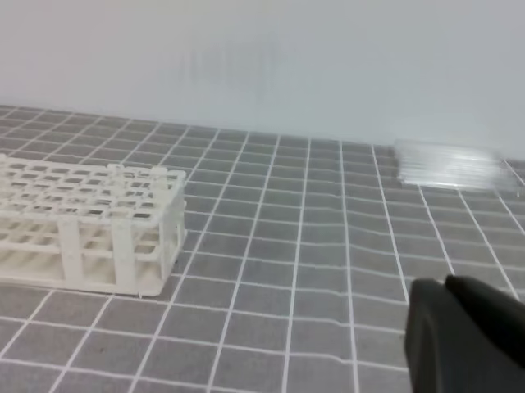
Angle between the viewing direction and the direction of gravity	64 deg
